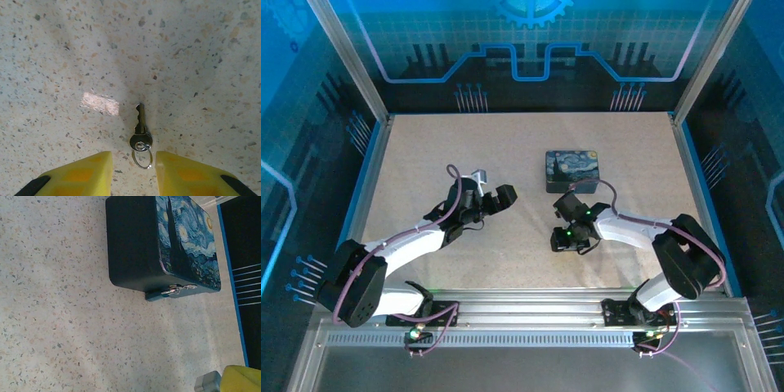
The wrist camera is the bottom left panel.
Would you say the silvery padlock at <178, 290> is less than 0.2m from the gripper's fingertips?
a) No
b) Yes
a
